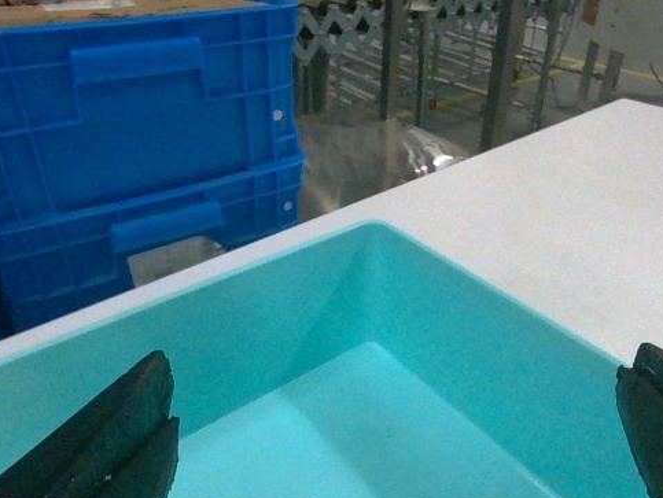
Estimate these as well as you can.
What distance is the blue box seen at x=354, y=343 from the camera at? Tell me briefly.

39.4 centimetres or so.

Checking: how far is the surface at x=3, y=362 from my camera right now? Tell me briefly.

Estimated at 25.7 centimetres.

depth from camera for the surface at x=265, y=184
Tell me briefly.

Somewhere near 59.4 centimetres.

